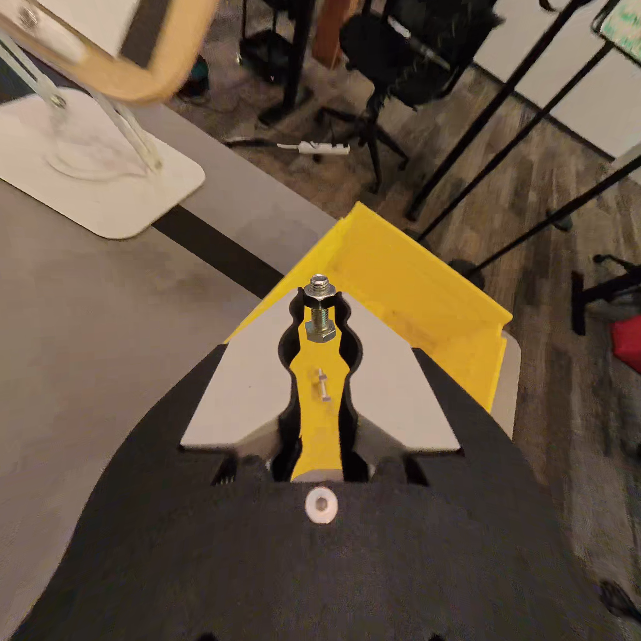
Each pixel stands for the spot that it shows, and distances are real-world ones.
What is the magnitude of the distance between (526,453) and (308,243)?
1487 millimetres

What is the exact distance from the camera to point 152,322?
28.2cm

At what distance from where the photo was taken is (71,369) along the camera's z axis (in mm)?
245

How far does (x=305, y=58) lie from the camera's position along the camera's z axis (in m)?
2.04

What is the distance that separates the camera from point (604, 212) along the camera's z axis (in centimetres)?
260.1

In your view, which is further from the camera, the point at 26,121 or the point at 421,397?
the point at 26,121

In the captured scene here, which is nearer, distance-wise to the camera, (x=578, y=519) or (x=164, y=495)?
(x=164, y=495)

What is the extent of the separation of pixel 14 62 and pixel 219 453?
1.563 ft

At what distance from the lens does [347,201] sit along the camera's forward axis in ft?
5.09

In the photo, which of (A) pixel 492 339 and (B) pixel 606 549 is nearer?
(A) pixel 492 339

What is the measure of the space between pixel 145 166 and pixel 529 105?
449.3 centimetres

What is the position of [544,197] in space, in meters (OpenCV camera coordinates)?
(1.946, -1.071, 2.335)

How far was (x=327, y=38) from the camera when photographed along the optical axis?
1.95 metres

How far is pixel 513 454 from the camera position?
6.2cm

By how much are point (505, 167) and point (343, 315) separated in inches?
119.83

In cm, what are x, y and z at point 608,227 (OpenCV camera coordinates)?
(266.5, -86.4, 248.9)

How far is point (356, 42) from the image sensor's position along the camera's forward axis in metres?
1.20
